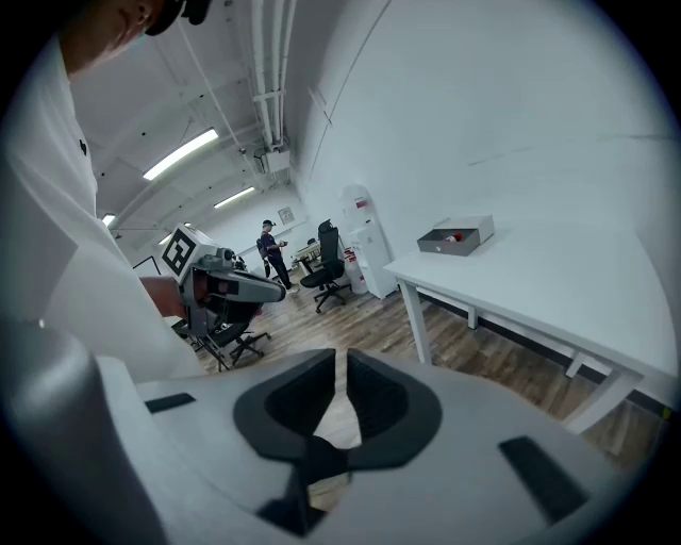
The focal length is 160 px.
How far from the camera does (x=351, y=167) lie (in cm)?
140.8

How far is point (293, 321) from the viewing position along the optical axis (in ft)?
6.68

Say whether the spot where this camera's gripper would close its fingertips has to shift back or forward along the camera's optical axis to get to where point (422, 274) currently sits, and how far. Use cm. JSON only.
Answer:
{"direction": "forward", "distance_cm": 35.8}

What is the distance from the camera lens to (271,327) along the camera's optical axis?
2116 mm

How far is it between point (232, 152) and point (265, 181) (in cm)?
132.7

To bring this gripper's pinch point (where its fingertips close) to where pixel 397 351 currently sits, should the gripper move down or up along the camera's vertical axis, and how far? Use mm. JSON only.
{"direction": "down", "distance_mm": 522}

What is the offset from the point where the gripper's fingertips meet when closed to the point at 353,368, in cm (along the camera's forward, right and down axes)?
(-1.5, 1.5, 0.7)

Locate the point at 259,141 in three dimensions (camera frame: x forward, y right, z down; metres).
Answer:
(2.147, -1.408, -2.251)

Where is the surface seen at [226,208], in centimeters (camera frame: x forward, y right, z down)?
(395.7, -335.8, -186.6)

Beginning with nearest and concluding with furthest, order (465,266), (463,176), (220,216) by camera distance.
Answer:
1. (465,266)
2. (463,176)
3. (220,216)

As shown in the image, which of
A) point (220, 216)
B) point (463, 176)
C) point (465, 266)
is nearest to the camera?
point (465, 266)

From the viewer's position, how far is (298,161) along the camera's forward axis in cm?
279.1

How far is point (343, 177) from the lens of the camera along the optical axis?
165.4 centimetres

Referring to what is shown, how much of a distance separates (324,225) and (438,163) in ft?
5.12

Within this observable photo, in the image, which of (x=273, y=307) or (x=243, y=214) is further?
(x=243, y=214)

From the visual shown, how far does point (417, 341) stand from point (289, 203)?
15.775 ft

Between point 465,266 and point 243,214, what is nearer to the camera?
point 465,266

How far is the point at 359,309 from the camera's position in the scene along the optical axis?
5.657 feet

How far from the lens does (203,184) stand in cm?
268.3

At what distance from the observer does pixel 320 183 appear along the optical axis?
234.3 centimetres

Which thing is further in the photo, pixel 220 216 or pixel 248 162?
pixel 220 216

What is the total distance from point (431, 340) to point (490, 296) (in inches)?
36.23

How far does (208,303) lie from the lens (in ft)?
0.65

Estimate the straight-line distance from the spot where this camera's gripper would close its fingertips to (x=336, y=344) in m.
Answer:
1.40

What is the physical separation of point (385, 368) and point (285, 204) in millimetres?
5073

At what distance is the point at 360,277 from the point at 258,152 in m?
2.76

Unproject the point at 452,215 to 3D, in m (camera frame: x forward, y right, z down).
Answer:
(0.770, 0.623, -0.315)
